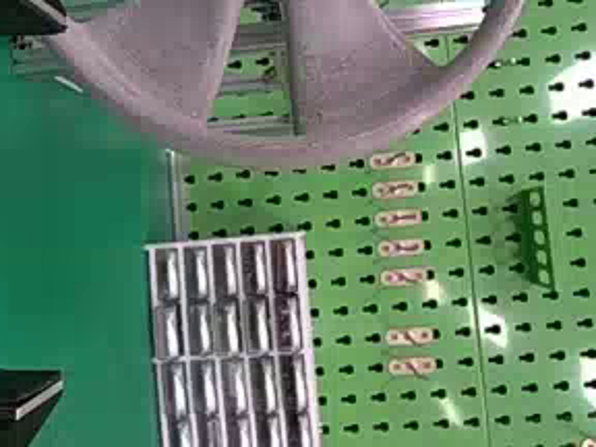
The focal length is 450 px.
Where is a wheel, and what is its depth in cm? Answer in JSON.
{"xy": [145, 54], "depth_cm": 24.4}
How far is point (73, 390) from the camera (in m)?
0.445
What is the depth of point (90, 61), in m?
0.225
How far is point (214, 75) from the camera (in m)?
0.250
